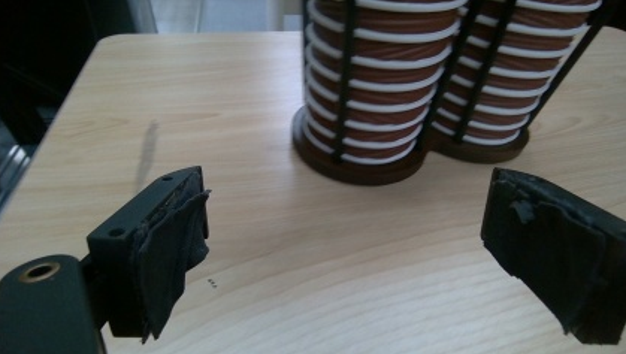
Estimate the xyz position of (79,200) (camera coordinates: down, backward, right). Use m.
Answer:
(0.015, -0.200, -0.145)

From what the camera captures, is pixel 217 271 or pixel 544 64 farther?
pixel 544 64

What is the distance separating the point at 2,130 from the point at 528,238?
5.192ft

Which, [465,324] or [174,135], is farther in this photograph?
[174,135]

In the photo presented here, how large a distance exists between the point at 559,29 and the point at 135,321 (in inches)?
10.02

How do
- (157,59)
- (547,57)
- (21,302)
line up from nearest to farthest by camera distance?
1. (21,302)
2. (547,57)
3. (157,59)

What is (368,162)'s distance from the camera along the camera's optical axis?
224mm

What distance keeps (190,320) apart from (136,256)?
0.105 meters

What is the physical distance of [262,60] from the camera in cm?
36.7

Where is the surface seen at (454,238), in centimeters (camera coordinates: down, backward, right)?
(3.8, -19.9, 8.7)

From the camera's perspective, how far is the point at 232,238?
0.188m

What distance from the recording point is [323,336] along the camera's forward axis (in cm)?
15.1

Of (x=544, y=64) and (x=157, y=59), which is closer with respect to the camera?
(x=544, y=64)

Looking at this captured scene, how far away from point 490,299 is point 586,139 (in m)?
0.220

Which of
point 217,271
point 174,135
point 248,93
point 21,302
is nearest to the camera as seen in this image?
point 21,302

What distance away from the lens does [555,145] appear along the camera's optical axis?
280 millimetres

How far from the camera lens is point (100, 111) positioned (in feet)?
0.894

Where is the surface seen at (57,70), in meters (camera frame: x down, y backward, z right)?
(-0.377, -1.141, -0.907)

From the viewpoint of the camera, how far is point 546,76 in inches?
8.62

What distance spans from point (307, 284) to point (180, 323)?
6.3 centimetres

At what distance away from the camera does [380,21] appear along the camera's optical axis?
0.521 ft

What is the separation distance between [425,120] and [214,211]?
0.156 metres

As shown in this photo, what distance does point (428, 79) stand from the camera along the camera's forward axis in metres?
0.191
